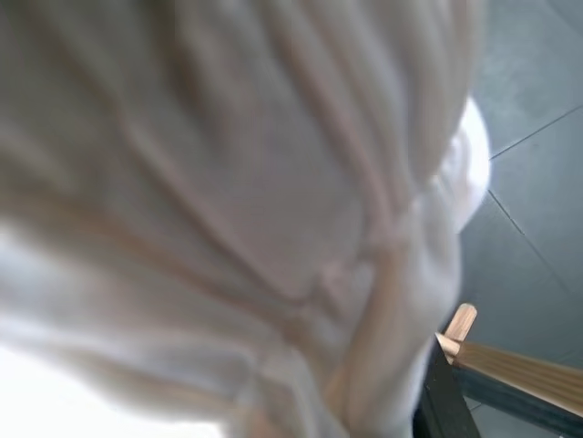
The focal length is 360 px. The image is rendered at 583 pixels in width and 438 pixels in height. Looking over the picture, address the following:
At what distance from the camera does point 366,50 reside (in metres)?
0.08

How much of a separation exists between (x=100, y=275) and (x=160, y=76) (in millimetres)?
39

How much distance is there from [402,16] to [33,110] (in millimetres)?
77

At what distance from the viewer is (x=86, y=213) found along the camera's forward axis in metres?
0.07

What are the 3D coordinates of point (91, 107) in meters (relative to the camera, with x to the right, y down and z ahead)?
(-0.036, -0.020, 0.066)

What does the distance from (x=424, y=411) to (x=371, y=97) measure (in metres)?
0.07

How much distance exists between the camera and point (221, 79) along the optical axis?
76 mm

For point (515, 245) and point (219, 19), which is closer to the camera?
point (219, 19)

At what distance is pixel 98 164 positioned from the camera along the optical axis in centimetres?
11.5

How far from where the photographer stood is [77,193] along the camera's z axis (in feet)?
0.22

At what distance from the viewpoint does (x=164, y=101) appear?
0.251 ft

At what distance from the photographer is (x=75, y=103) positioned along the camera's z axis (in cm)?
6.4

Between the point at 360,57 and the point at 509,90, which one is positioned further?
the point at 509,90

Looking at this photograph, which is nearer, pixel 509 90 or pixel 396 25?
pixel 396 25

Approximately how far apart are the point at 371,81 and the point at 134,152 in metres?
0.09

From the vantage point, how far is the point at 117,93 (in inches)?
2.65

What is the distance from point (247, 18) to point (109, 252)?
54 millimetres

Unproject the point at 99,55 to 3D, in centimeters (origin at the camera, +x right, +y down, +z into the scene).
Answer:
(-3.3, -2.9, 6.3)

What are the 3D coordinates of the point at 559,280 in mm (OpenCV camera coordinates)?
(622, 143, 812)

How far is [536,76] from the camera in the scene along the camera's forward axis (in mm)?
889

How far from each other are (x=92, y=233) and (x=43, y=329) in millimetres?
18
